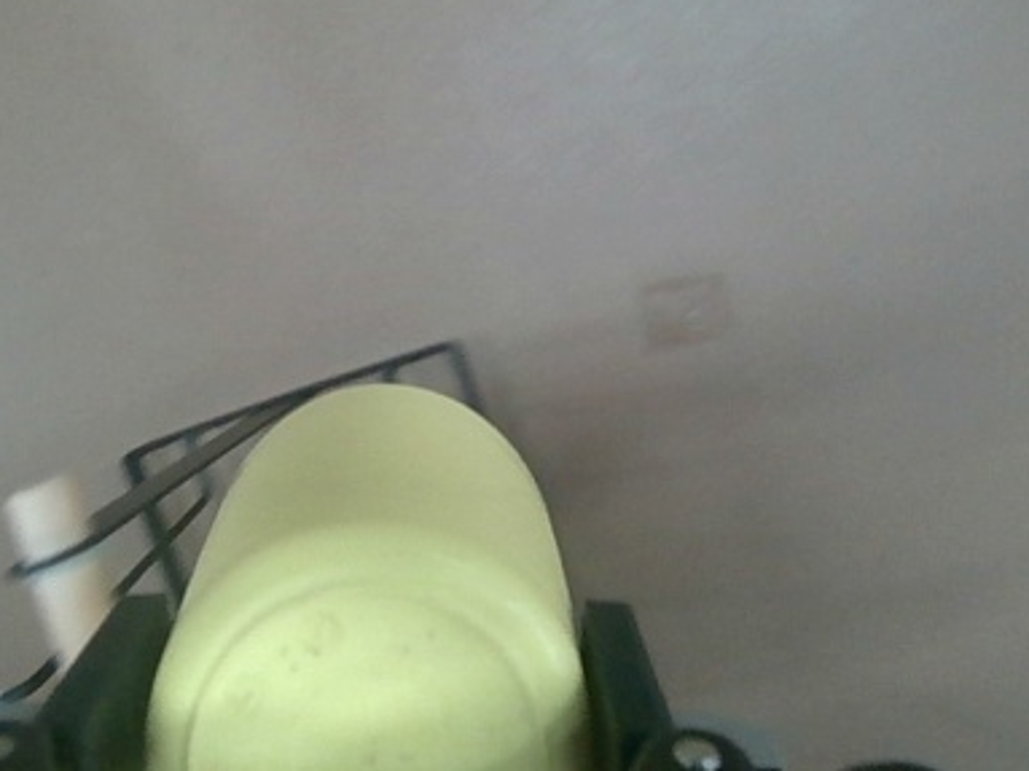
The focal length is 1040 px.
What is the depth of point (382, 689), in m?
0.126
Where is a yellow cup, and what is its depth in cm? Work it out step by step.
Position in the image: (369, 702)
Edges: (167, 648), (573, 648)
Span in the image = 573 - 167 = 406 px
Real span ~ 5.1 cm
Distance from the camera = focal length * real span / span in the image = 1040 * 5.1 / 406 = 13.1 cm
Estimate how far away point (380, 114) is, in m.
0.369
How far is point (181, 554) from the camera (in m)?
0.389
